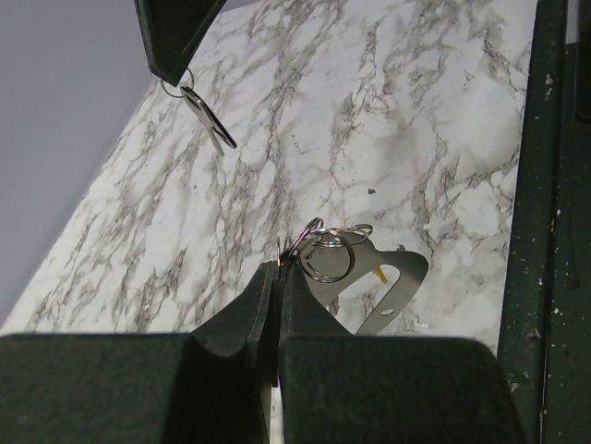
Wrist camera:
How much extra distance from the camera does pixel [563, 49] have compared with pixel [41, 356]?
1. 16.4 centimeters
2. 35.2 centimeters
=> 2.
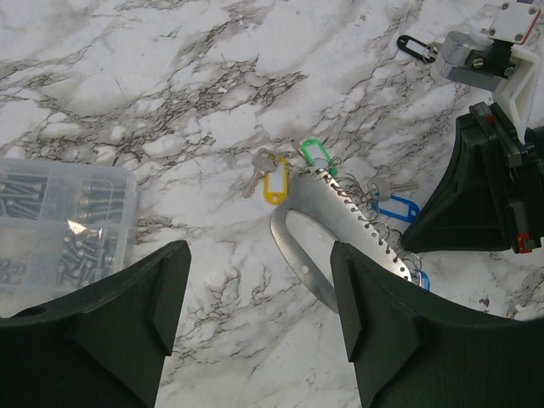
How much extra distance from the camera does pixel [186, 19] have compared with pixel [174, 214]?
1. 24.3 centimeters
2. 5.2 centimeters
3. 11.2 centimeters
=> 2.
